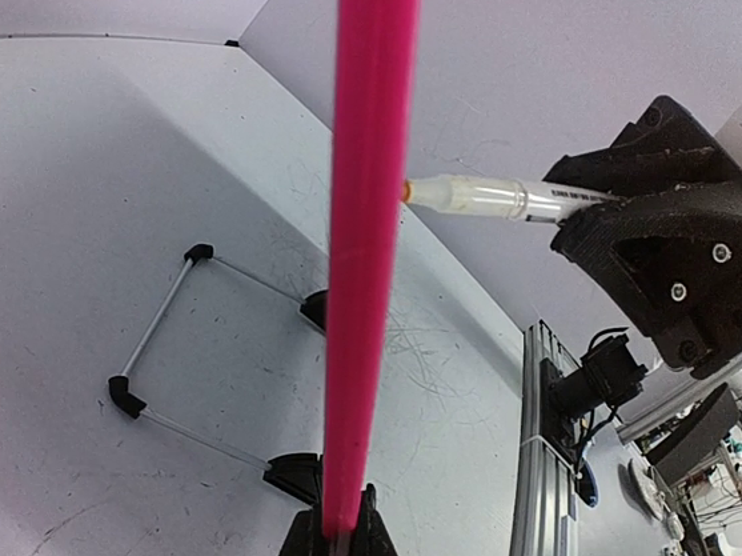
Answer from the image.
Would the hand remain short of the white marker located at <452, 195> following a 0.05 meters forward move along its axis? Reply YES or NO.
NO
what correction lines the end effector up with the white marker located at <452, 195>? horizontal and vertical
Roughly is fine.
0.02 meters right, 0.07 meters up
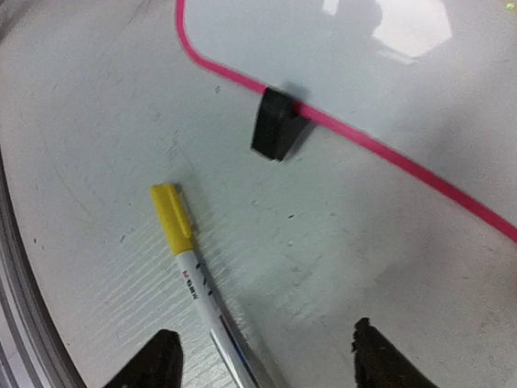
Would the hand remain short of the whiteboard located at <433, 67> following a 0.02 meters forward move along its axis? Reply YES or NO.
YES
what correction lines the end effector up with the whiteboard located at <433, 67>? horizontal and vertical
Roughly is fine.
0.06 meters right, 0.08 meters up
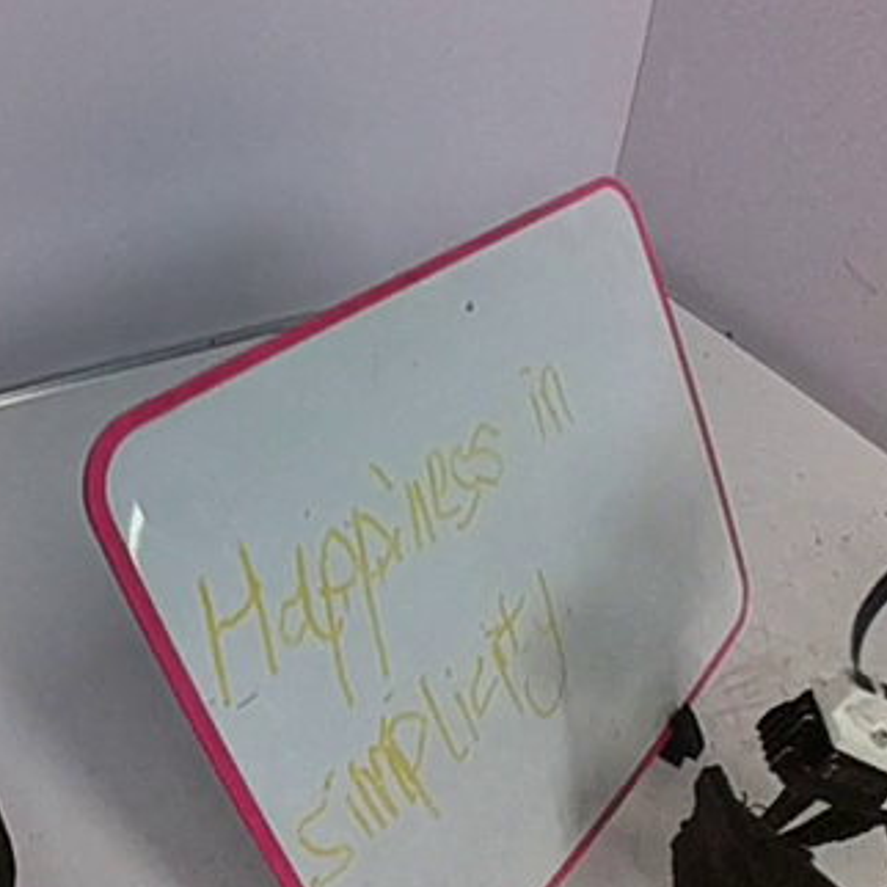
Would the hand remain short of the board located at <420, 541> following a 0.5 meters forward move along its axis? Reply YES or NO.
NO
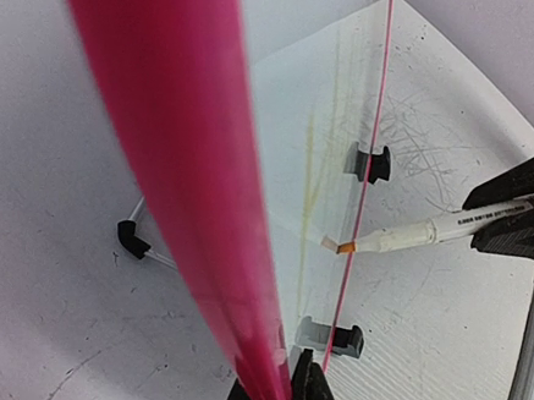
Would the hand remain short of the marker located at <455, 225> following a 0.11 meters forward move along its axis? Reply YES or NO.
NO
